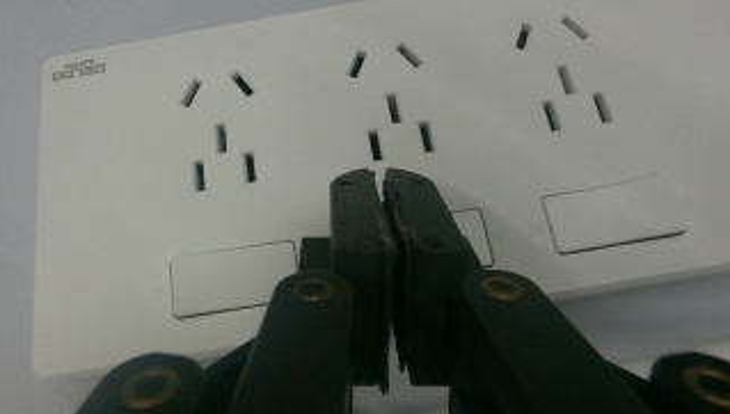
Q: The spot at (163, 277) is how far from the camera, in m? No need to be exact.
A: About 0.12 meters.
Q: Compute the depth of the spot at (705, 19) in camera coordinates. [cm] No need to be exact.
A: Its depth is about 13 centimeters.
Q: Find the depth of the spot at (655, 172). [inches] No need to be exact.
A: Approximately 5 inches.
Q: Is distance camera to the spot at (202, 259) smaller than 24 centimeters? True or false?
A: true
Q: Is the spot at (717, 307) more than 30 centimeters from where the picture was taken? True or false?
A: false
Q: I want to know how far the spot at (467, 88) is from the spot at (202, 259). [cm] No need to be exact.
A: About 8 centimeters apart.
